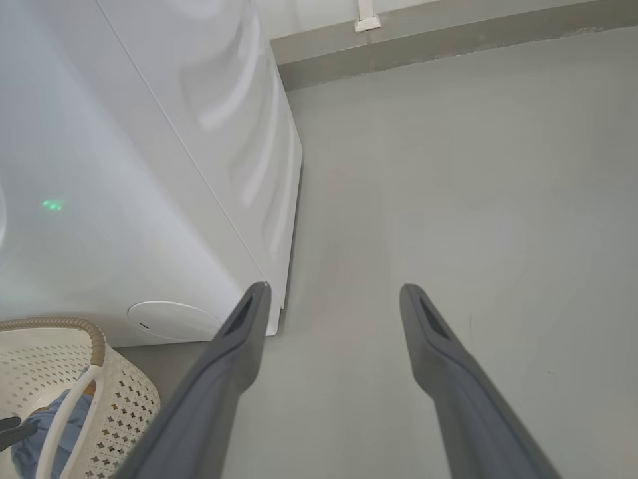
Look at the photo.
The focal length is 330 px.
**how far away is the spot at pixel [460, 296] from the camera in this shot**
37 centimetres

**Range to the spot at pixel [471, 318]?**
35 centimetres

**I need to know which of the spot at pixel [154, 295] and the spot at pixel [476, 33] is farther from the camera.**
the spot at pixel [476, 33]

**Guess how far the spot at pixel [155, 140] is from the lens.**
22 centimetres

**Estimate the camera's range to the spot at pixel [365, 288].**
42 centimetres

